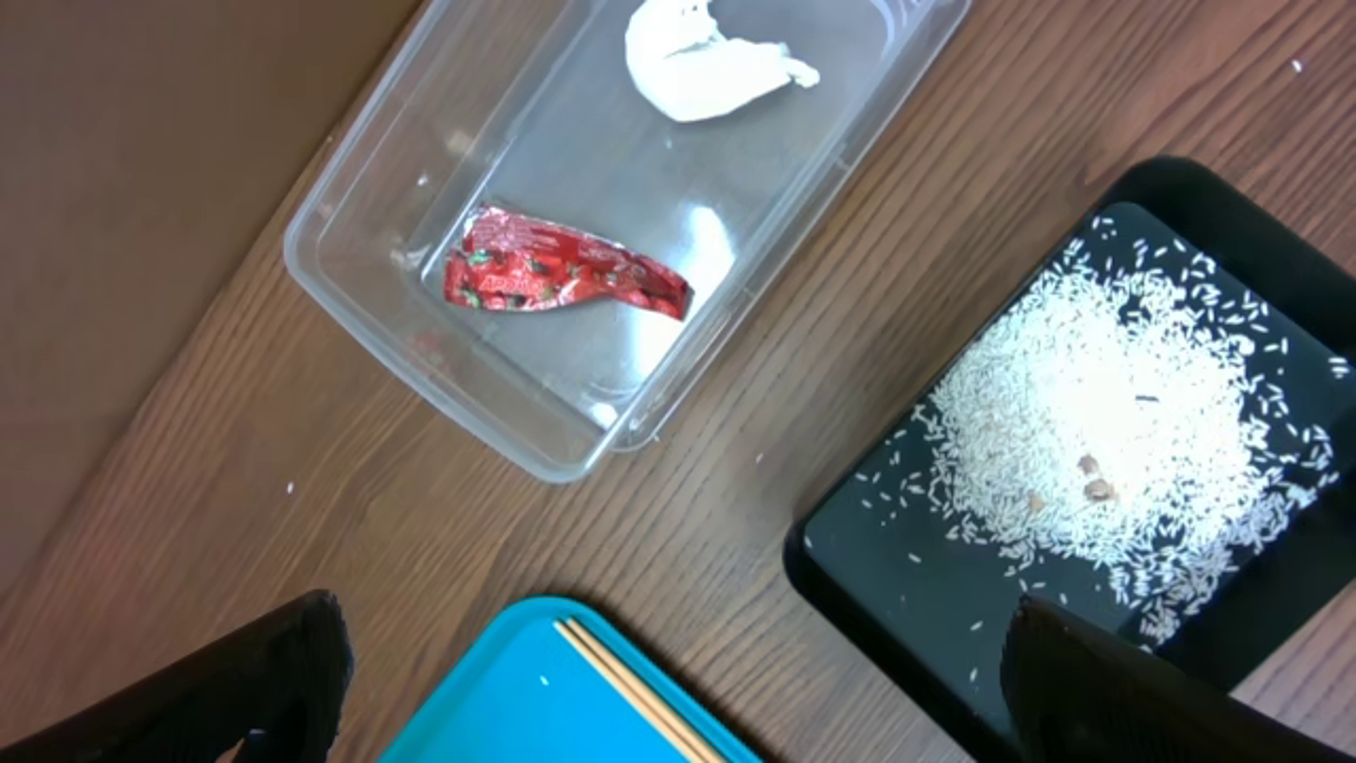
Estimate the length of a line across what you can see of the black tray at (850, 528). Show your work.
Real size ≈ 28.1 cm
Edge pixels: (926, 711), (1339, 270)
Size in pixels = √((1339 - 926)² + (711 - 270)²) = 604 px
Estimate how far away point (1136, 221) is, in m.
0.34
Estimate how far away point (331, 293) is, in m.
0.31
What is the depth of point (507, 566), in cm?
40.8
